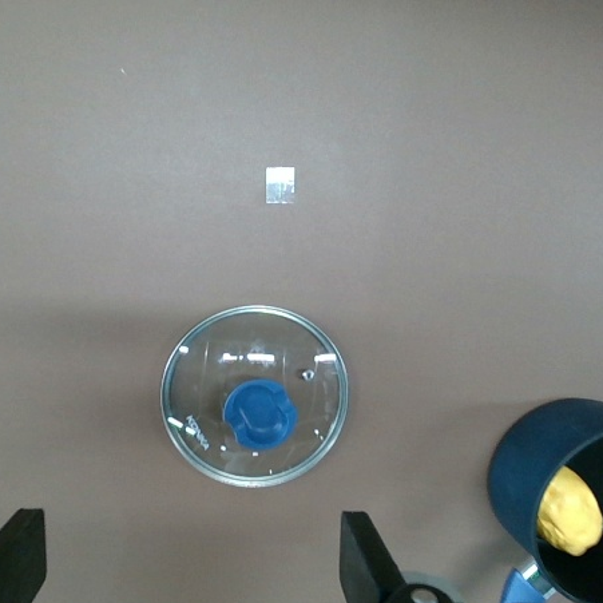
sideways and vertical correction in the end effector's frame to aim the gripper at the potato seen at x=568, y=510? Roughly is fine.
Right: 0.31 m; down: 0.13 m.
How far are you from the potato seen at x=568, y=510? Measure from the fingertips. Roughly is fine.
Around 0.44 m.
